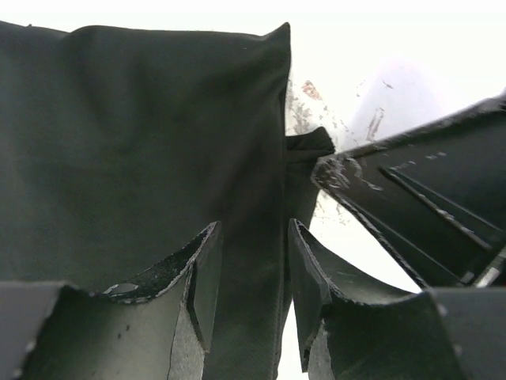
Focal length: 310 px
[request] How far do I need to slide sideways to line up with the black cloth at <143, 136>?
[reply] Approximately 61mm to the left.
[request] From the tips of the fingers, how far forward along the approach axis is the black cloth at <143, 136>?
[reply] 50mm ahead.
